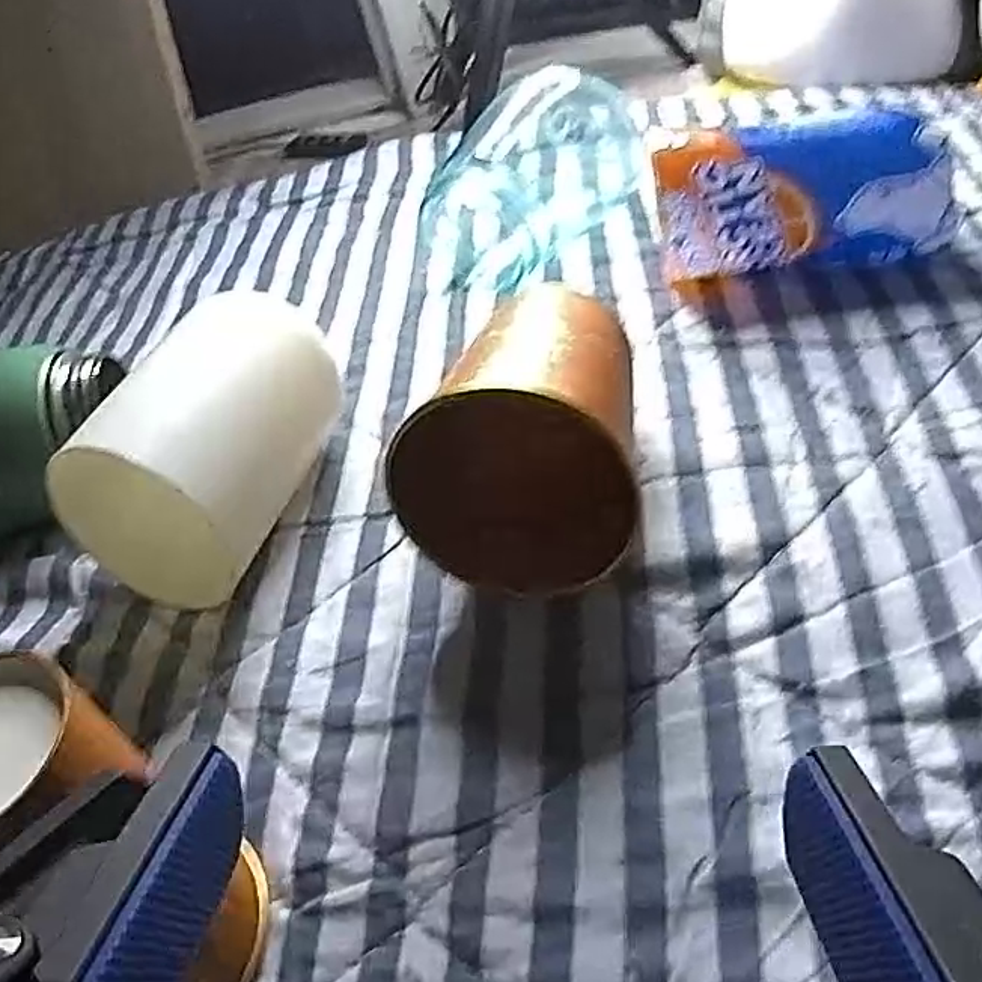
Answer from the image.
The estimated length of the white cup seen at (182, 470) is 11.7 centimeters.
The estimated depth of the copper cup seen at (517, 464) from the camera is 28.2 centimeters.
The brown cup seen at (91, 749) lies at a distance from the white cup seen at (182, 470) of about 11.9 centimeters.
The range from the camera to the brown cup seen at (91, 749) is 17.9 centimeters.
